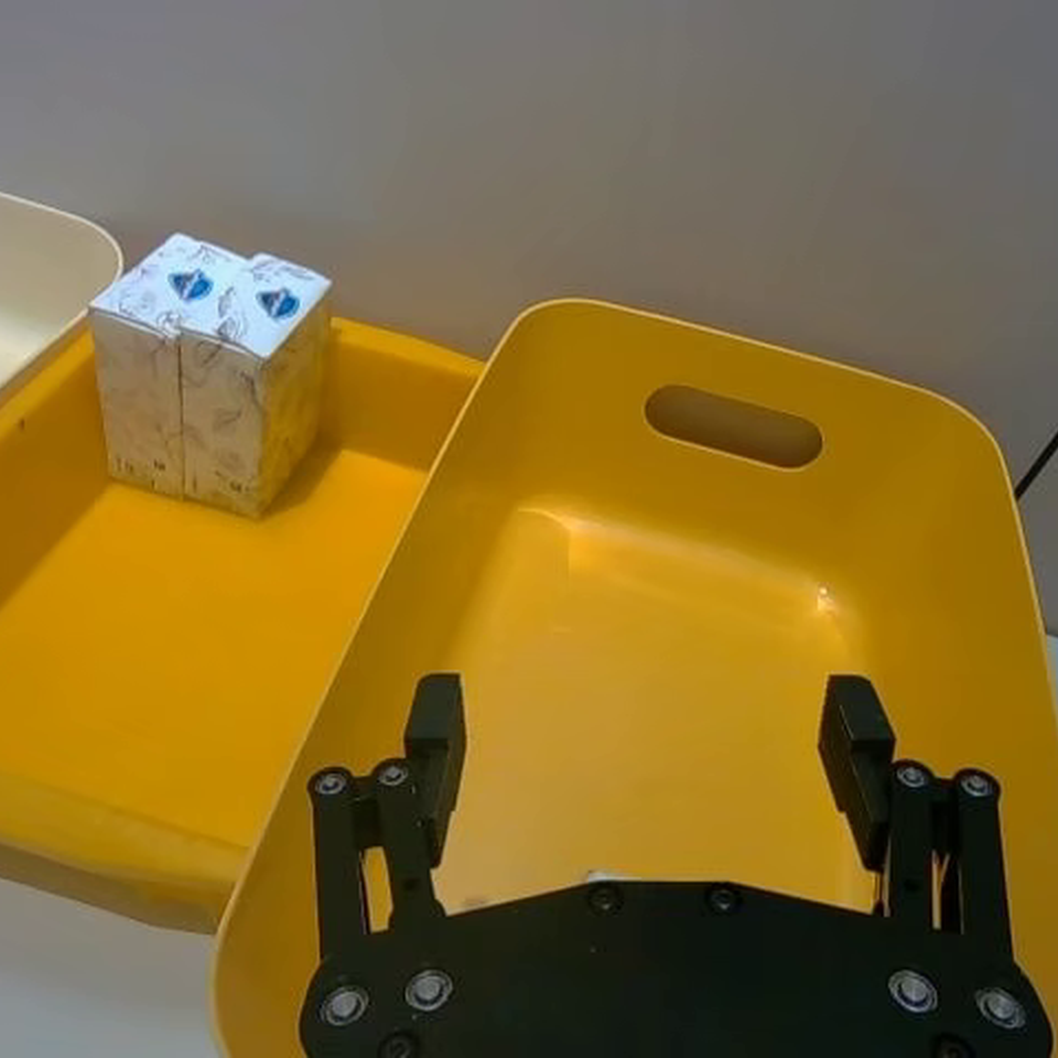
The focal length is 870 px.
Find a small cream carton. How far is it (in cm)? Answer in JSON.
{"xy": [258, 340], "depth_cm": 32.8}
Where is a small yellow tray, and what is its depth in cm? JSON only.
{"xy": [111, 655], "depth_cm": 34.0}
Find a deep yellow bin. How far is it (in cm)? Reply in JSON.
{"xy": [644, 600], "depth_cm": 41.0}
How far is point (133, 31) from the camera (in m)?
0.336
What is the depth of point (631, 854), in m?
0.334
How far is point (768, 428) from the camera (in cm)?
39.3
